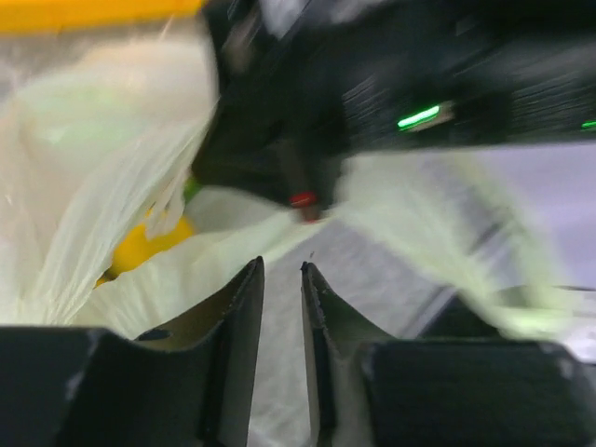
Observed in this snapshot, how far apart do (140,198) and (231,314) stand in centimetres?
12.6

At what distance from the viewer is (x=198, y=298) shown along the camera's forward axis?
21.4 cm

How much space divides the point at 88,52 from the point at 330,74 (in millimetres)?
334

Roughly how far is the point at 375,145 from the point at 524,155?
1.900 feet

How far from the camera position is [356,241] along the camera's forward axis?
46.4 cm

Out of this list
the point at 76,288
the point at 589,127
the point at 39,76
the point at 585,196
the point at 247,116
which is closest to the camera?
the point at 589,127

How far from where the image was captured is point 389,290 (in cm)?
47.1

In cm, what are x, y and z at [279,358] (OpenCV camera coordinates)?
(-1.7, 13.8, 37.6)

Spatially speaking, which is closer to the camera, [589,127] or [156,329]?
[156,329]

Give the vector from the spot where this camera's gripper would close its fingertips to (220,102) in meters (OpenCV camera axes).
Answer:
(-0.028, -0.072, 0.011)

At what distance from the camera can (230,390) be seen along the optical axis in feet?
0.262

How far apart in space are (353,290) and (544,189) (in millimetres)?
407

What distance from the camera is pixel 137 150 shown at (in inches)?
7.56

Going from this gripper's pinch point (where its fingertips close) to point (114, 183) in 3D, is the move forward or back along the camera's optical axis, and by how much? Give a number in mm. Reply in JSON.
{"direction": "forward", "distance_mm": 41}

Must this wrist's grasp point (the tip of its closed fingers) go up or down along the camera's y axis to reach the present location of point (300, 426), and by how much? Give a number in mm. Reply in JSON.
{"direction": "down", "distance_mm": 187}

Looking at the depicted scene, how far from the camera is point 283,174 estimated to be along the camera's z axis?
0.167 metres

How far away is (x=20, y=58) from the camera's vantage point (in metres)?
0.329

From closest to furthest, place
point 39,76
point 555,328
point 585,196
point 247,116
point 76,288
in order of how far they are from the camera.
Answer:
point 247,116
point 76,288
point 39,76
point 555,328
point 585,196

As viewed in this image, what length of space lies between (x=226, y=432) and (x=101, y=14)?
1.319 feet

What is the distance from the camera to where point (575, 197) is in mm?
580

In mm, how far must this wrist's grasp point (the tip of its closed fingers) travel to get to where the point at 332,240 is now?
301

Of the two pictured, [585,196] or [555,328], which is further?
[585,196]

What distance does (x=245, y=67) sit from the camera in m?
0.139

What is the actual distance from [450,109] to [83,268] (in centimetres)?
18.3

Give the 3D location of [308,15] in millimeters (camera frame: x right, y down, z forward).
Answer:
(4, -75, 129)

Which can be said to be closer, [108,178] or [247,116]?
[247,116]

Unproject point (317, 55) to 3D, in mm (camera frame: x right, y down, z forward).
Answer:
(7, -62, 132)
